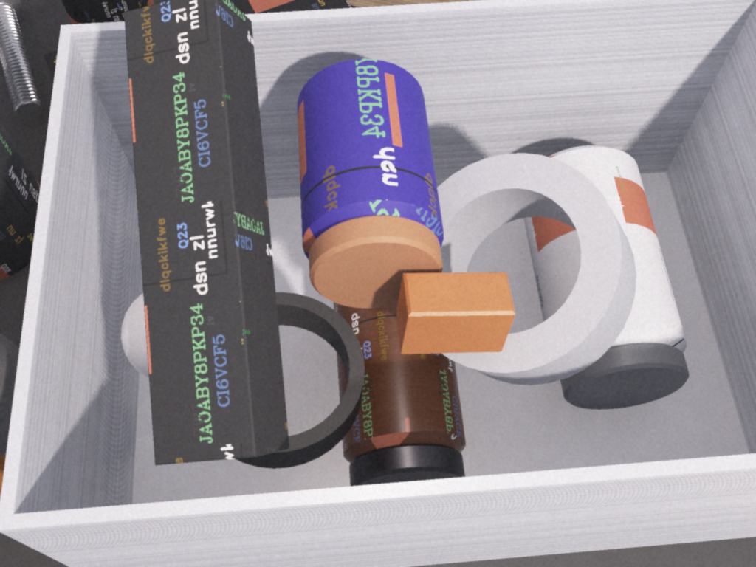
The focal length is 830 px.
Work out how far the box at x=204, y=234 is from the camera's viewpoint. Roughly 35.2 cm
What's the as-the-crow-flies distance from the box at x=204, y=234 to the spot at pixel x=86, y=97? Roughly 15.6 cm
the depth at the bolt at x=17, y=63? Roughly 61.5 cm
